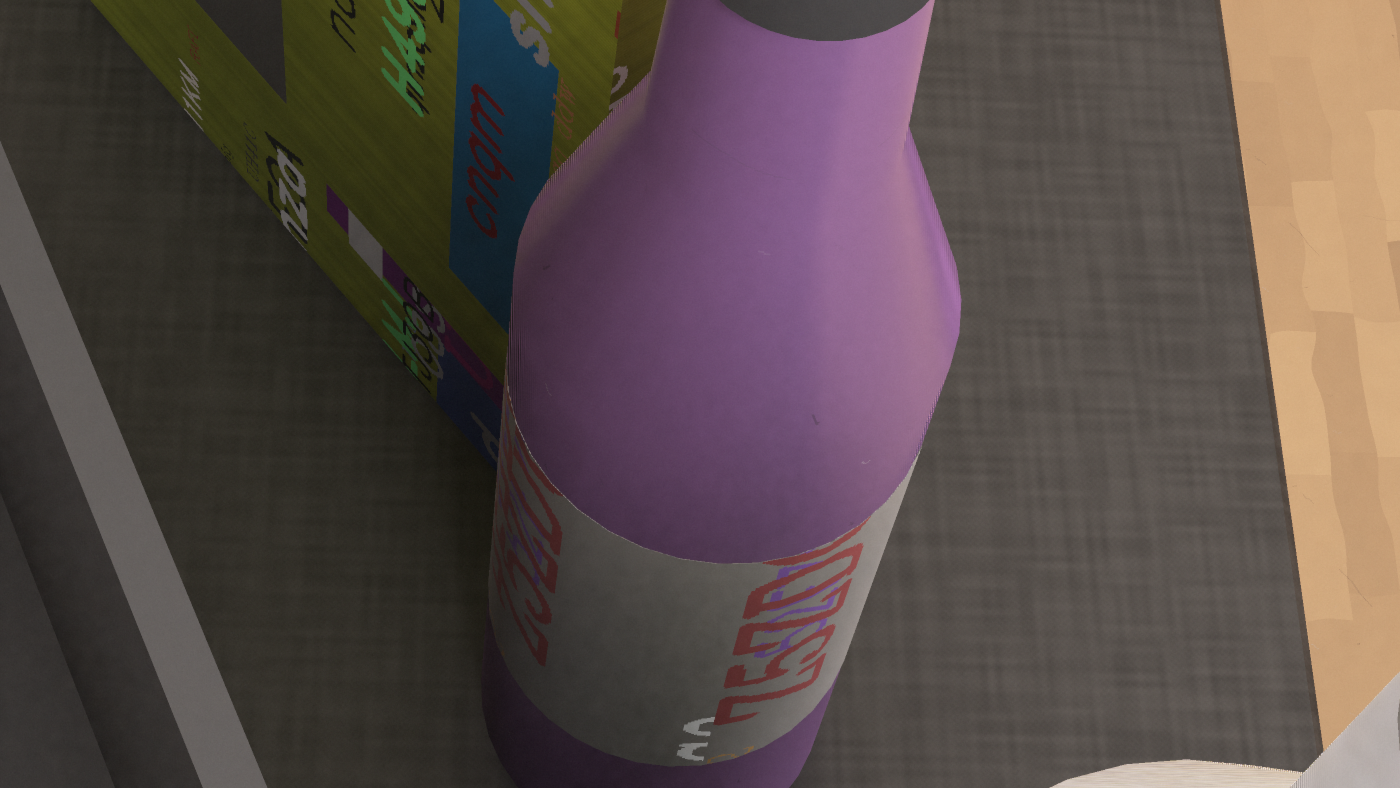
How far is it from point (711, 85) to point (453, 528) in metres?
0.205

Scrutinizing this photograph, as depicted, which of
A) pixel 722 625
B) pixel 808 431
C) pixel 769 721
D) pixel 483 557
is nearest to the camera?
pixel 808 431

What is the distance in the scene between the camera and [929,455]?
20.52 inches

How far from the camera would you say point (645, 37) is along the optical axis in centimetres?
37.6

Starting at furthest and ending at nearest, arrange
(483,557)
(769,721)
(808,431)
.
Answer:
1. (483,557)
2. (769,721)
3. (808,431)

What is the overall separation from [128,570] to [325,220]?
20.6cm

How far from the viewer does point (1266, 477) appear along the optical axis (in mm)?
526

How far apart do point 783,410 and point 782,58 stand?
0.060 meters

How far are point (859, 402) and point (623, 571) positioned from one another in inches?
1.99

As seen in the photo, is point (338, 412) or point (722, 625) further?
point (338, 412)

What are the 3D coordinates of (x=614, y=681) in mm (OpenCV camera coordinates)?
(-13, 43, 419)

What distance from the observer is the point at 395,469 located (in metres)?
0.509

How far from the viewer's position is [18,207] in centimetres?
33.1

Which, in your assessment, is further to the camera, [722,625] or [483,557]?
[483,557]

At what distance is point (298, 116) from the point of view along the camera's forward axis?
0.490 metres

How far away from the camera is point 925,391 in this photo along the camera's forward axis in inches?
14.36

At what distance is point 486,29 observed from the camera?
0.404m

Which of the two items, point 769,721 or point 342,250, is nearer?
point 769,721

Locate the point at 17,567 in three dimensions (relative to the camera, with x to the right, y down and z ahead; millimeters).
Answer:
(-119, 30, 489)

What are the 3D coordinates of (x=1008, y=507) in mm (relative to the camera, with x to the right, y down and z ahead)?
(57, 21, 518)

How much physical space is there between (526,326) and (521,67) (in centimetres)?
5.3

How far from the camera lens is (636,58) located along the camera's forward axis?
1.245 ft

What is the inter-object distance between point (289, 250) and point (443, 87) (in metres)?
0.109
